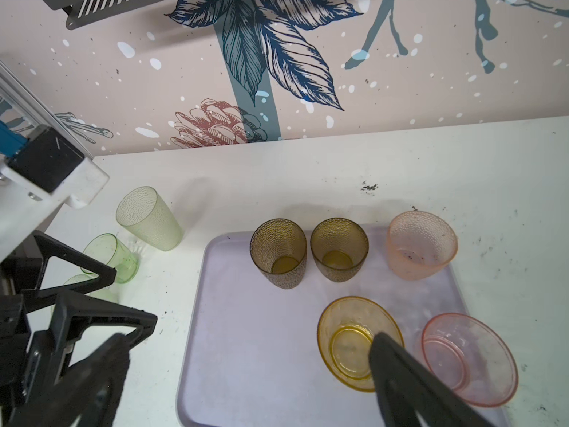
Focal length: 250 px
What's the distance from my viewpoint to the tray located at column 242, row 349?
36cm
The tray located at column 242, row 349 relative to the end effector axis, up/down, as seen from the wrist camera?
25cm down
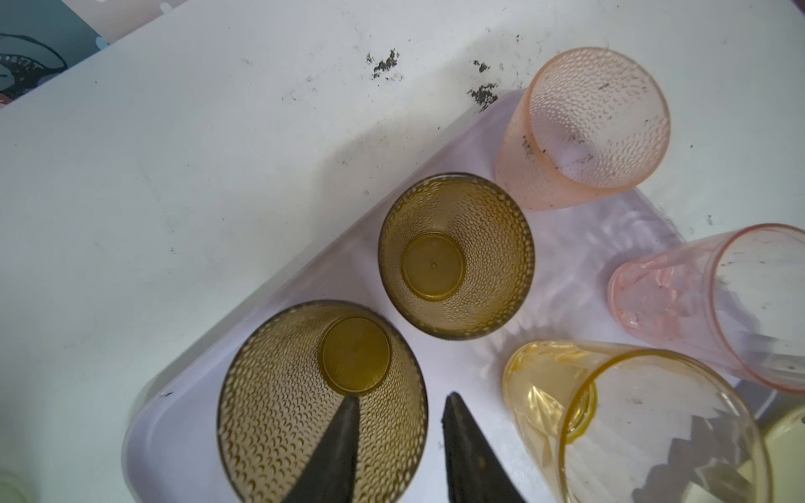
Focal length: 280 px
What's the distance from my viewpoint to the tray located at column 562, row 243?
21cm
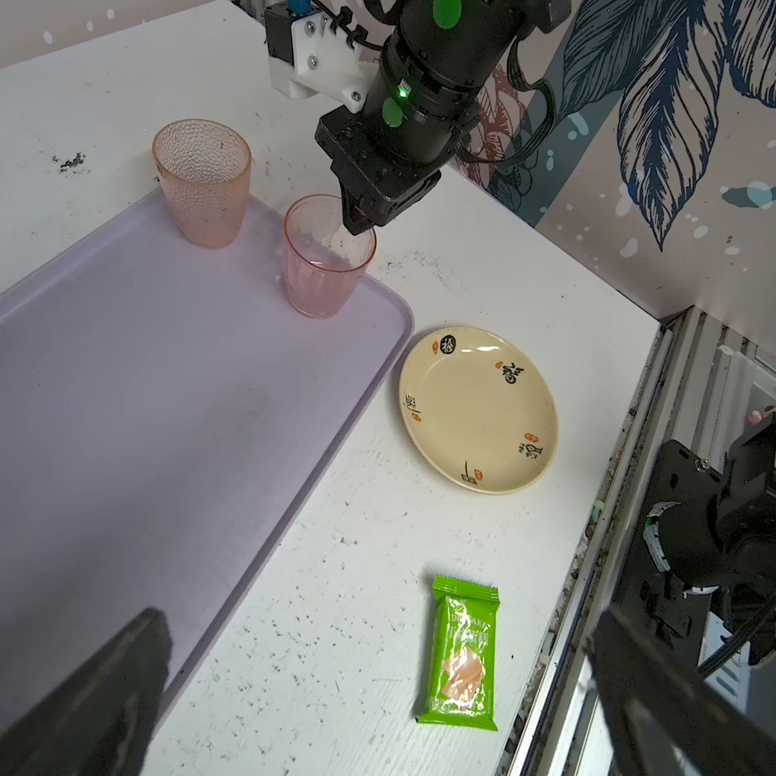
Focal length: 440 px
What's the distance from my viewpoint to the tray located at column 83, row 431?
31cm
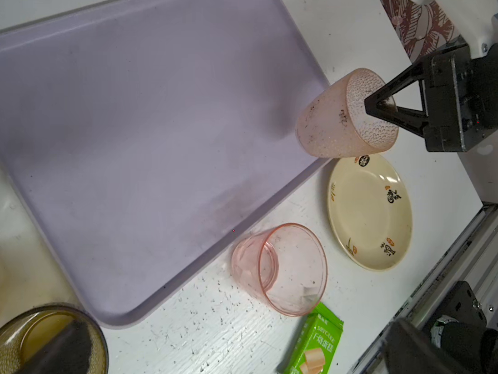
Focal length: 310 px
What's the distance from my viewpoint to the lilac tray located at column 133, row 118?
32cm
